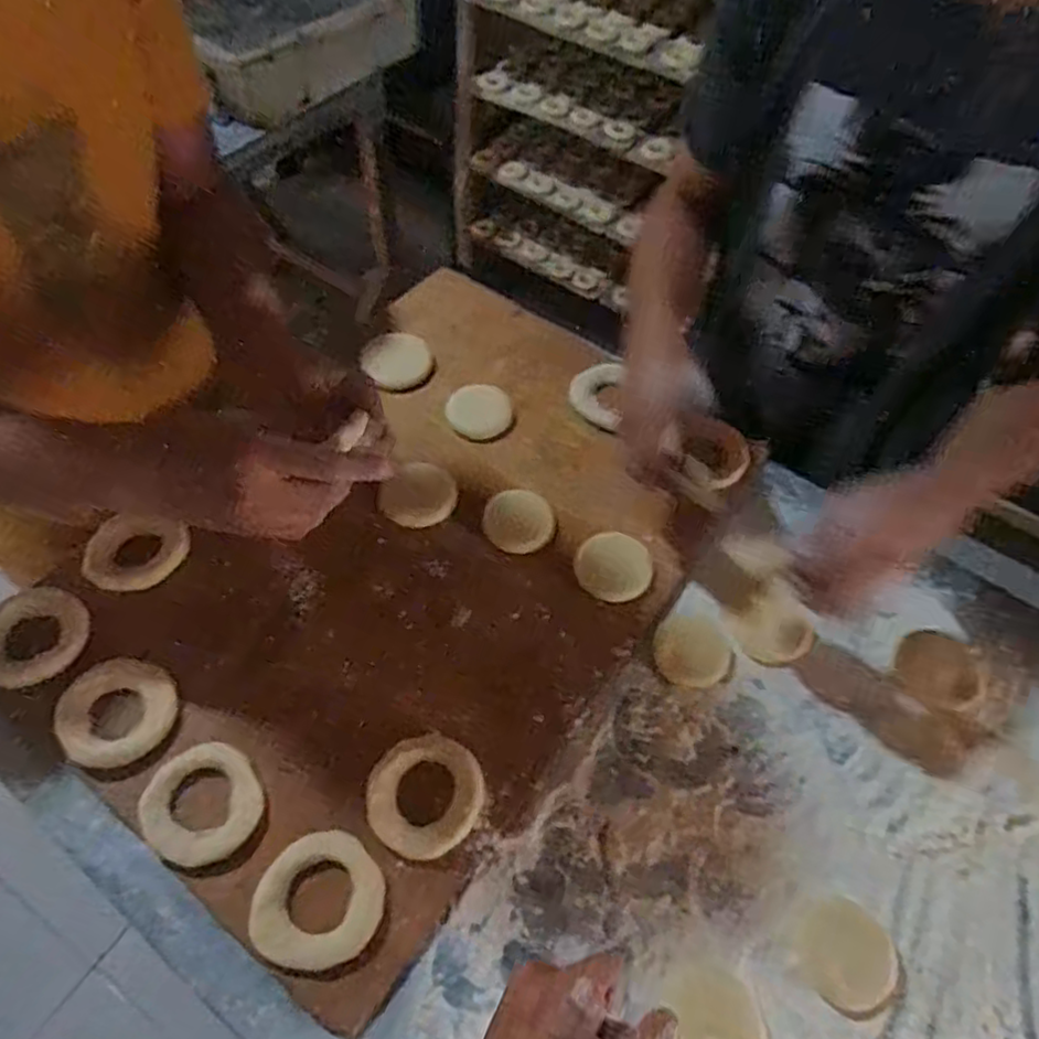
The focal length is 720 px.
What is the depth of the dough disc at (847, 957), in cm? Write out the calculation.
Edge pixels: (806, 912), (891, 1001)
Physical span ≈ 8.2 cm
Span in the image = √((891 - 806)² + (1001 - 912)²) = 123 px
Depth = focal length × physical span / span in the image = 720 × 8.2 / 123 = 48.0 cm
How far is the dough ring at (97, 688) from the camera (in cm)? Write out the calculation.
Edge pixels: (53, 713), (178, 713)
Physical span ≈ 9.2 cm
Span in the image = 178 - 53 = 125 px
Depth = focal length × physical span / span in the image = 720 × 9.2 / 125 = 53.0 cm
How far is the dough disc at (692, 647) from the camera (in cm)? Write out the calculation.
Edge pixels: (652, 651), (733, 651)
Physical span ≈ 6.7 cm
Span in the image = 733 - 652 = 81 px
Depth = focal length × physical span / span in the image = 720 × 6.7 / 81 = 59.6 cm
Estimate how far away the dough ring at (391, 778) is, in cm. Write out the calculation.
Edge pixels: (427, 734), (427, 862)
Physical span ≈ 9.1 cm
Span in the image = 862 - 734 = 128 px
Depth = focal length × physical span / span in the image = 720 × 9.1 / 128 = 51.2 cm
